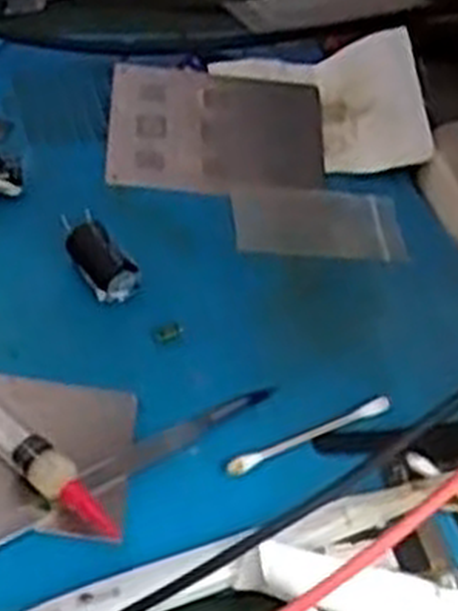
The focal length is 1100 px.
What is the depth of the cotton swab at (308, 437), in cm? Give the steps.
Opposite edges: (225, 472), (390, 402)
Real size ≈ 6.3 cm
Apparent size = √((390 - 225)² + (472 - 402)²) = 179 px
Distance from the camera = focal length · real size / apparent size = 1100 · 6.3 / 179 = 38.7 cm
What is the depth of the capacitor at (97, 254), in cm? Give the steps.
Opposite edges: (72, 224), (128, 300)
Real size ≈ 3.8 cm
Apparent size = √((128 - 72)² + (300 - 224)²) = 94 px
Distance from the camera = focal length · real size / apparent size = 1100 · 3.8 / 94 = 44.5 cm
